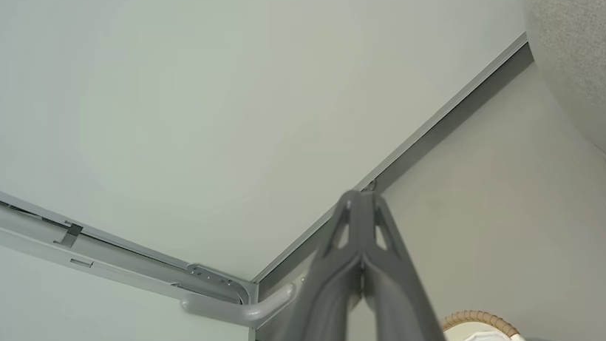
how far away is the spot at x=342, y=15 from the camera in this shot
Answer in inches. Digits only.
21.9
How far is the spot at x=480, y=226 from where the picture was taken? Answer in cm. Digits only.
56.1
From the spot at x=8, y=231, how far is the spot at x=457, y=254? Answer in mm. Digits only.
769
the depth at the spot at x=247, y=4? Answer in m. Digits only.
0.544
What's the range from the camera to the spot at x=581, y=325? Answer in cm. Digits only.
38.6
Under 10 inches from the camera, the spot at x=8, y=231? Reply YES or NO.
NO
